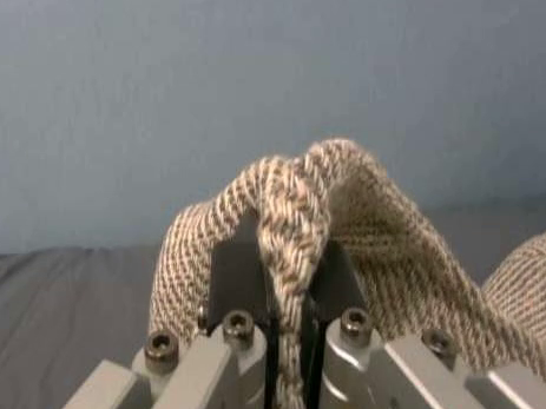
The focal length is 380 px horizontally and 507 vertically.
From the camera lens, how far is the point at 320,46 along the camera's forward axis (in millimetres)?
604

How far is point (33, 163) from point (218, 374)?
671 mm

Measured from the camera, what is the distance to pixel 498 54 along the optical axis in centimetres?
63.7

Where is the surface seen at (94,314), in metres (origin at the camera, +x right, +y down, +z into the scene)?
(-0.242, 0.111, 0.491)

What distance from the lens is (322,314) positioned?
0.099 metres

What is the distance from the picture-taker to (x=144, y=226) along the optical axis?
0.667 metres

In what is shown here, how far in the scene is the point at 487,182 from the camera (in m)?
0.703

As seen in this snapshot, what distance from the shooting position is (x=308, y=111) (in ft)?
2.076

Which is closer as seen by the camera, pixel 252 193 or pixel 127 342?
pixel 252 193

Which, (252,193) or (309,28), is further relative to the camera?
(309,28)

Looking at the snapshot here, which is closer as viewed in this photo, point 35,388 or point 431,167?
point 35,388

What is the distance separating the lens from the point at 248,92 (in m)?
0.614

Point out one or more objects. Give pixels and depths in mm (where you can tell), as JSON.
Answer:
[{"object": "sweater", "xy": [354, 210]}, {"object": "sofa backrest", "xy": [211, 71], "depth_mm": 598}]

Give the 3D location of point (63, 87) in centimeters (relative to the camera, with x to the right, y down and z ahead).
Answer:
(-33.2, -13.9, 58.0)

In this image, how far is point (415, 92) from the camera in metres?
0.641

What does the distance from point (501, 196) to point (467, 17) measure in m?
0.249

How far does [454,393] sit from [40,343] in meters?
0.512

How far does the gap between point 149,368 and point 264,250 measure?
0.044m
